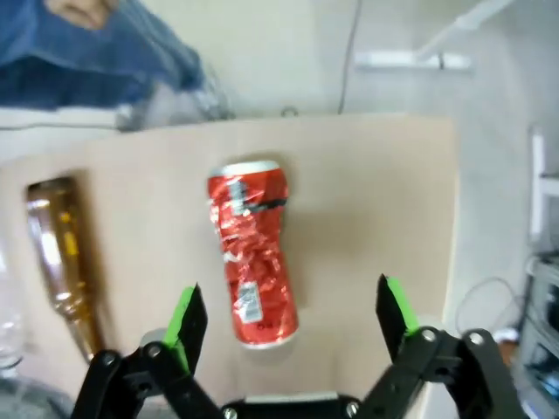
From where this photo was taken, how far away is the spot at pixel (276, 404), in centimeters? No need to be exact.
8cm
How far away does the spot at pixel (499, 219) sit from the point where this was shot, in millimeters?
1072mm
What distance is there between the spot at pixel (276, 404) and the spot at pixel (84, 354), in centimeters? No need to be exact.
26cm
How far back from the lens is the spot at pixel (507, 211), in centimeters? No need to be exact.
106cm
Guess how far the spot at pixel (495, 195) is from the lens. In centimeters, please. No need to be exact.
105cm
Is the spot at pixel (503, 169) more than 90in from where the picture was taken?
no
